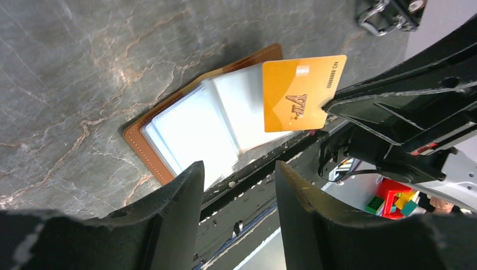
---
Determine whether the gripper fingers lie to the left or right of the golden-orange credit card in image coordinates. left
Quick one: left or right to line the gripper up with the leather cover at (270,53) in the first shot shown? right
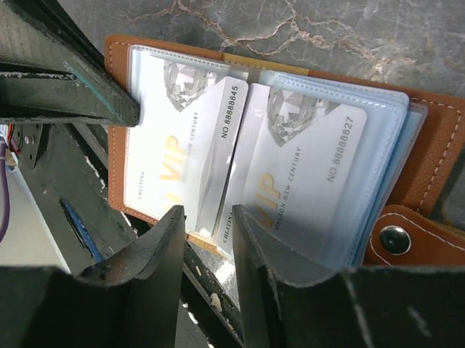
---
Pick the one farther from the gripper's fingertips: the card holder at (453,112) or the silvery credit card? card holder
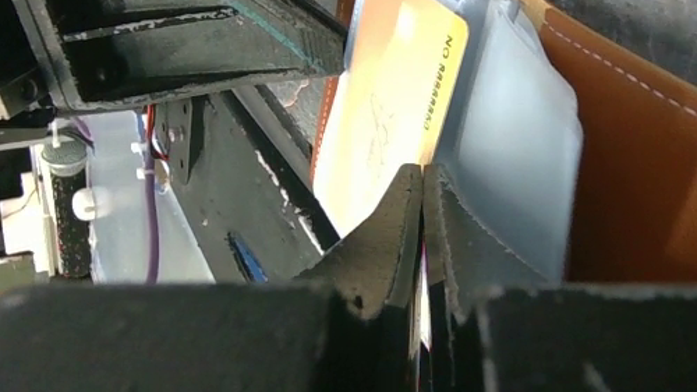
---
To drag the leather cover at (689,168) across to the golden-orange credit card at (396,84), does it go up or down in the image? up
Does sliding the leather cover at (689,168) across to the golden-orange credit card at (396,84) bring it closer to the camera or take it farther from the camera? farther
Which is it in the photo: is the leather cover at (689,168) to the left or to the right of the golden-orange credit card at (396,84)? right
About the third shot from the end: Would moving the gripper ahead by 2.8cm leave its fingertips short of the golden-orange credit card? yes
